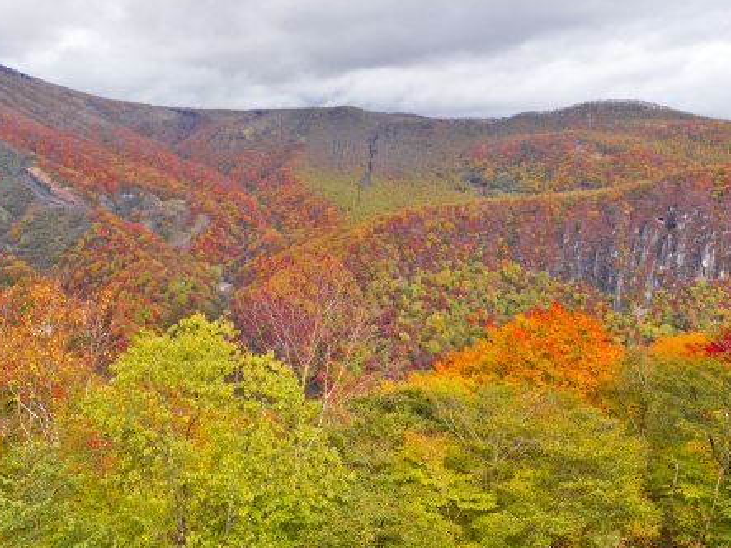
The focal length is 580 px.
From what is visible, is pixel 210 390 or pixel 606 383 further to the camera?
pixel 606 383

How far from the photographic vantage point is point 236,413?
15.7m

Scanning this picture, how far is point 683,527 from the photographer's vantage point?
19850 mm

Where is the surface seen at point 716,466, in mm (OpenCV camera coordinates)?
(11854, 6688, 21218)

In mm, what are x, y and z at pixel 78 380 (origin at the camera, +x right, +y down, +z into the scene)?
(-13891, 5187, 26028)

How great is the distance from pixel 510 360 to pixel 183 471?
93.7 ft

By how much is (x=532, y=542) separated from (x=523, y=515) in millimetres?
828

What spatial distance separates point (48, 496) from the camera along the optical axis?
13.4m

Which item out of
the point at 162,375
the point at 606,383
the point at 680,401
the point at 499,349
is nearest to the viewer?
the point at 162,375

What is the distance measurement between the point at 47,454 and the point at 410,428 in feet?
44.6

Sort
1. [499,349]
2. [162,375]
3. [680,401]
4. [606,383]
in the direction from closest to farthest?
[162,375]
[680,401]
[606,383]
[499,349]

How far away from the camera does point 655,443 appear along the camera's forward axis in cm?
2357

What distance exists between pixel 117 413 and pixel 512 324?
3409 cm

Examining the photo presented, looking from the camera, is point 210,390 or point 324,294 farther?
point 324,294

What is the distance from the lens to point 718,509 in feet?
65.5

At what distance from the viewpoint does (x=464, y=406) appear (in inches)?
908

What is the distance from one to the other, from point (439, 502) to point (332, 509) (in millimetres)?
3113

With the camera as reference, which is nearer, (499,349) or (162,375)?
(162,375)

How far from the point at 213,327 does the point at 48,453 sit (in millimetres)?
5656

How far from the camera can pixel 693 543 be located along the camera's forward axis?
1946 cm

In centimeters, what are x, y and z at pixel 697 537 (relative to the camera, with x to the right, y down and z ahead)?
(1042, 850, 1963)

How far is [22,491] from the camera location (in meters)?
13.7

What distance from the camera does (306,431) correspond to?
51.4ft
